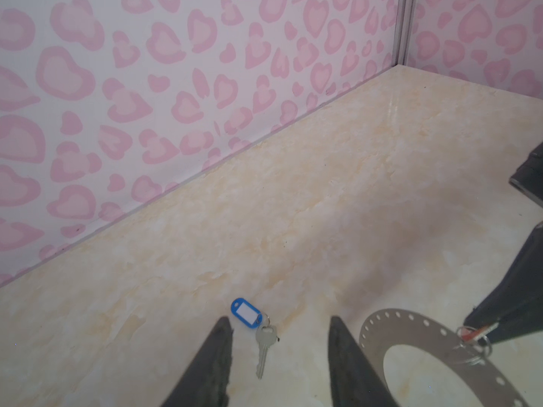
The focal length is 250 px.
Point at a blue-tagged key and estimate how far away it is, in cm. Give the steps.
Pixel: (245, 310)
Edges: (233, 301), (260, 324)
Size in pixels = sqrt((260 - 233)^2 + (324 - 301)^2) = 35 px
Actual size ≈ 4.7 cm
Distance from the camera = focal length * actual size / size in pixels = 250 * 4.7 / 35 = 33.6 cm
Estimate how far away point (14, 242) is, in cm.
45.0
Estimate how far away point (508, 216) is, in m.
0.361
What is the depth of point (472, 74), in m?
0.659
